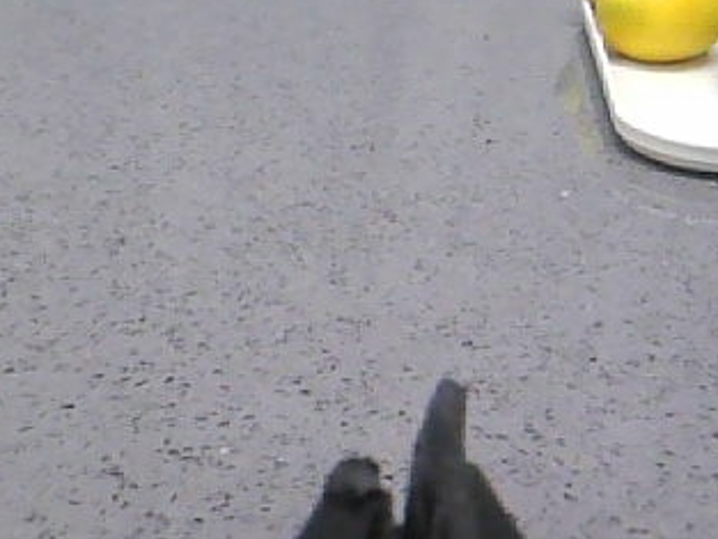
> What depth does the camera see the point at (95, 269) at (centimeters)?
Its depth is about 32.3 centimeters.
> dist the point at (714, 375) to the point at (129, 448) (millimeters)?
It's about 151 millimeters.
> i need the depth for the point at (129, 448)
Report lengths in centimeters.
Around 24.8 centimeters.
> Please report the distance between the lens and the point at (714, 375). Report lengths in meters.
I'd say 0.293 meters.
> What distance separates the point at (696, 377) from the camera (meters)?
Approximately 0.292 meters.
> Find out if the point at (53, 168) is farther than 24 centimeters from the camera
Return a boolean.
true
